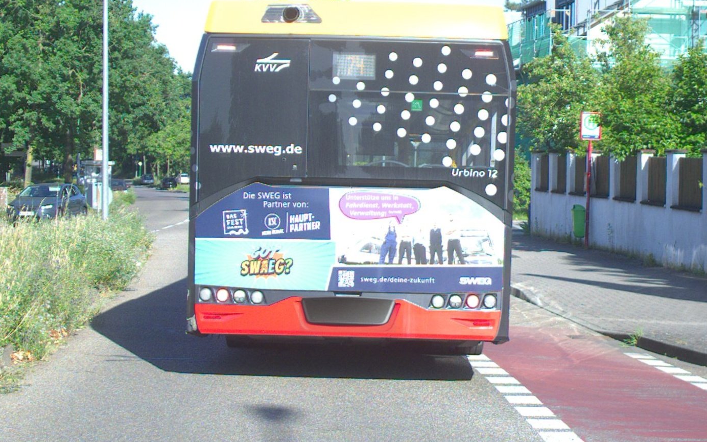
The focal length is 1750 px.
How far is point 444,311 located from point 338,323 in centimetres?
83

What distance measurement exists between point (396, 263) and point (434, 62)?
5.08 feet

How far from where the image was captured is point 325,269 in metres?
13.3

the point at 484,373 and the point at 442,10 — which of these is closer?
the point at 442,10

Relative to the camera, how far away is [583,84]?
140ft

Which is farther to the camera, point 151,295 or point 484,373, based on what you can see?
point 151,295

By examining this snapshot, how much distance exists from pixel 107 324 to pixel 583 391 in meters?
6.59

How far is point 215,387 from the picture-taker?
13.8 m

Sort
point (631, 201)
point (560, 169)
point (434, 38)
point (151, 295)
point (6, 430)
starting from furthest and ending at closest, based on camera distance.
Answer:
point (560, 169), point (631, 201), point (151, 295), point (434, 38), point (6, 430)

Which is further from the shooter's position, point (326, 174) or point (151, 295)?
point (151, 295)

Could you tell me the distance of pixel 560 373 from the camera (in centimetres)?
1554

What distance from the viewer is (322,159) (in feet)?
43.5

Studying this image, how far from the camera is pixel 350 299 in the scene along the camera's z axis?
13297mm

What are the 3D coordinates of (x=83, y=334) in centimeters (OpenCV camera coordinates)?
(-266, 111, 1723)

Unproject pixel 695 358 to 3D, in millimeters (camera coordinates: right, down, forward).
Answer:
(3366, 1346, 17196)

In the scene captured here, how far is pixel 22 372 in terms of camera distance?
12723mm

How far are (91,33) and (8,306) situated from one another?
56.6 meters

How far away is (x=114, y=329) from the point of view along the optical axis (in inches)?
725

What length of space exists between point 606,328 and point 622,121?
14.5m

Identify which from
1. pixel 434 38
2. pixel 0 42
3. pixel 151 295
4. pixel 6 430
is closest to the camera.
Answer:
pixel 6 430

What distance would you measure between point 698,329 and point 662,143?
48.8ft

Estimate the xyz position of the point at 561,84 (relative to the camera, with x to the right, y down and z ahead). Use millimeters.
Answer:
(5104, -3327, 42992)

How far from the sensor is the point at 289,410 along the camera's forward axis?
41.0ft
